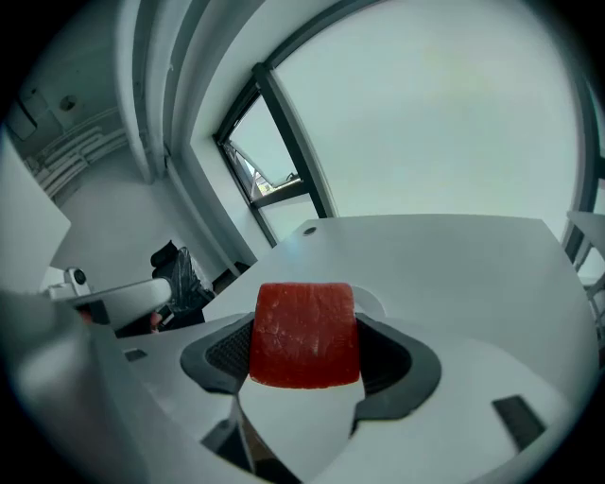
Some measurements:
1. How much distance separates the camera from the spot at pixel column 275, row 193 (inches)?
That's 45.1 inches.
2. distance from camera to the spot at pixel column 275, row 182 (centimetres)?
It's about 151.7 centimetres away.
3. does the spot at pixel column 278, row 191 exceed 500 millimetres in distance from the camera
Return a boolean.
true
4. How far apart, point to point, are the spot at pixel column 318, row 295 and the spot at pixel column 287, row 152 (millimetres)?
It's about 1245 millimetres.
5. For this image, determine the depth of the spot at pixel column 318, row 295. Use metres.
Depth: 0.081 metres.
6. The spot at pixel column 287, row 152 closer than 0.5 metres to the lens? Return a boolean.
false
